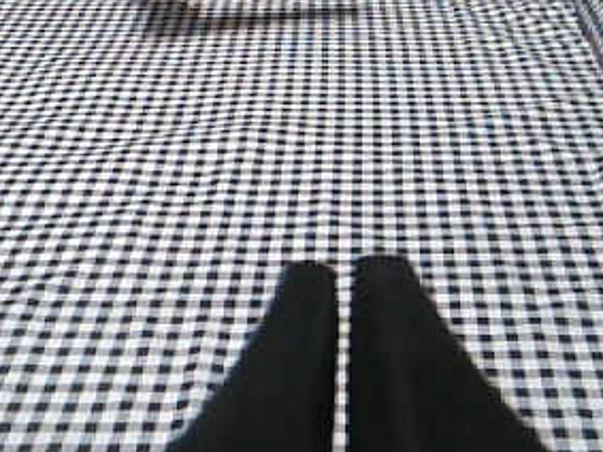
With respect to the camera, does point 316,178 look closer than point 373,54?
Yes

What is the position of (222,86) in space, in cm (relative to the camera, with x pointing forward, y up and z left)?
(126.1, 16.6, 9.5)

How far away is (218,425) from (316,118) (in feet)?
3.55

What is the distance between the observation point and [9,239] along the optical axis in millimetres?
992

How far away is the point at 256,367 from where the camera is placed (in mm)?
110

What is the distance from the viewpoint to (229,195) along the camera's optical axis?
1039mm

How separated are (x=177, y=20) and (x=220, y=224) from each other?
55.1 centimetres

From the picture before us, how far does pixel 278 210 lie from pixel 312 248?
0.261ft

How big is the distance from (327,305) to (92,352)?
0.74 meters

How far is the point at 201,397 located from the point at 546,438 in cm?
24.2

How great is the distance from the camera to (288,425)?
0.329 feet

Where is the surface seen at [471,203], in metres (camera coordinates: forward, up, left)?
(1.010, 0.021, -0.162)

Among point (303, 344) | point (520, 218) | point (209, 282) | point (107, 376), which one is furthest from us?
point (520, 218)

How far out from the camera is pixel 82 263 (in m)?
0.95

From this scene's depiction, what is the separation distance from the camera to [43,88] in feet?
4.20

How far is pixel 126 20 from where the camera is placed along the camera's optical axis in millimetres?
1466

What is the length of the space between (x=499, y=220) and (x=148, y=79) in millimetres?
509

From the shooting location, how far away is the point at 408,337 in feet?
0.36

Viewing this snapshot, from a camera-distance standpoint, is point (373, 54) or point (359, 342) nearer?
point (359, 342)

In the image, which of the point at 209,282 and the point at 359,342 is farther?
the point at 209,282

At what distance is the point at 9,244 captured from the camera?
985 millimetres

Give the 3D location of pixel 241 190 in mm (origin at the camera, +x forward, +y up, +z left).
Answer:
(1047, 34, 59)

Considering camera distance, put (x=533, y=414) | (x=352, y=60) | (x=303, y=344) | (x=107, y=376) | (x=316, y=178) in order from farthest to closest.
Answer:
(x=352, y=60) → (x=316, y=178) → (x=107, y=376) → (x=533, y=414) → (x=303, y=344)
